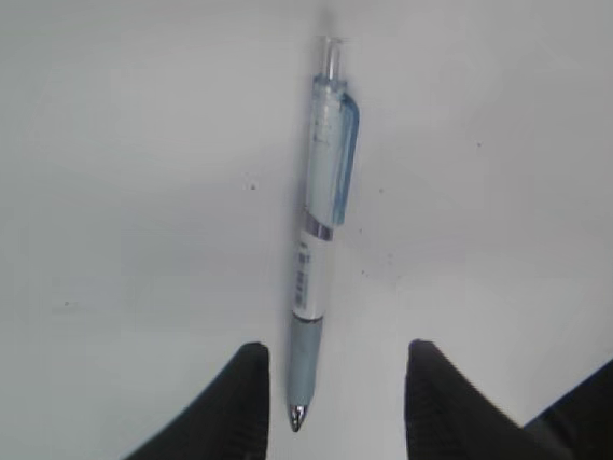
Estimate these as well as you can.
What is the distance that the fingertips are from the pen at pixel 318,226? around 0.071 m
